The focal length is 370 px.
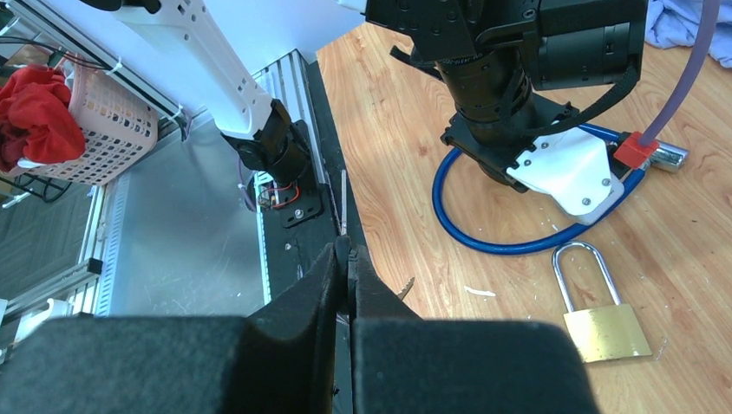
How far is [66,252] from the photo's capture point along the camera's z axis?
7.905 feet

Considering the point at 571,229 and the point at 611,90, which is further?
the point at 571,229

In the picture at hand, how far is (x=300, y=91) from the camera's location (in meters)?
0.703

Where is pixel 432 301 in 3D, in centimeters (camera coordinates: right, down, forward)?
(7.5, 10.8, 42.5)

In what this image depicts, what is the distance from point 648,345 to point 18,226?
3943 millimetres

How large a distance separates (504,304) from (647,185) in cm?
19.0

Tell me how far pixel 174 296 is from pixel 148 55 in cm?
46.2

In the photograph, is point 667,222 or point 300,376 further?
point 667,222

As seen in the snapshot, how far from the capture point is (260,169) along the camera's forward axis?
0.531 metres

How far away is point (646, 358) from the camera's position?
1.064ft

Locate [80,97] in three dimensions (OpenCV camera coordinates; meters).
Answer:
(-0.513, -0.197, 0.656)

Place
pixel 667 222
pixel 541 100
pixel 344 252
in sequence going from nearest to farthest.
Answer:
pixel 344 252 < pixel 541 100 < pixel 667 222

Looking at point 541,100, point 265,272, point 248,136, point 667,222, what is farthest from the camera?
point 265,272

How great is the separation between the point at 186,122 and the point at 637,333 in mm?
850

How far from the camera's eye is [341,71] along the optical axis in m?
0.675

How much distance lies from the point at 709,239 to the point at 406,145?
0.345 m

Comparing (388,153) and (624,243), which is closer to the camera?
(624,243)

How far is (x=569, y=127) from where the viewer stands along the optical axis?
273 millimetres

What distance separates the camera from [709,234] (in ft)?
1.127

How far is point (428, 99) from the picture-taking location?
22.06 inches

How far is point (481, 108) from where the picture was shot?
281 millimetres

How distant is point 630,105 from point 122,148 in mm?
876

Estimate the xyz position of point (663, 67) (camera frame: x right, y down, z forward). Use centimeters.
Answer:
(34.2, -16.1, 42.7)
